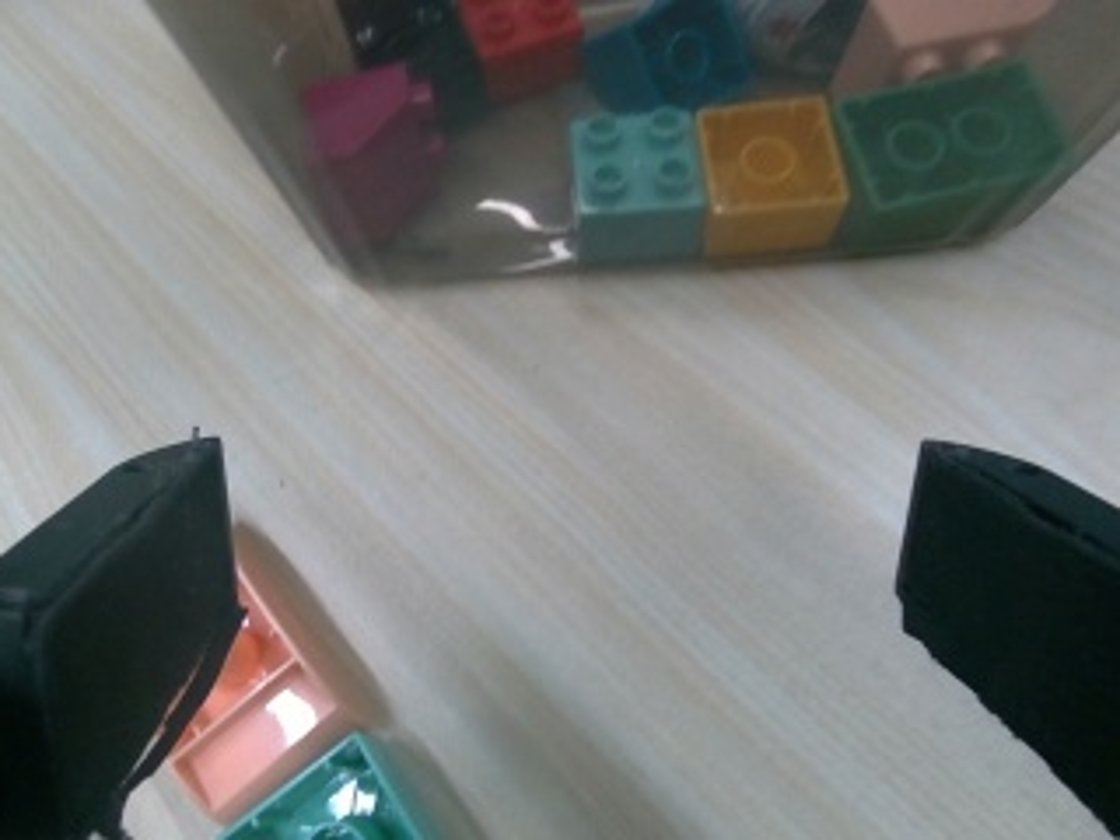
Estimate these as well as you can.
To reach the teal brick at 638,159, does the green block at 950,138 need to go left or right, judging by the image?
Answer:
left
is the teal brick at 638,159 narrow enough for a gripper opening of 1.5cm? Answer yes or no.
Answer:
no
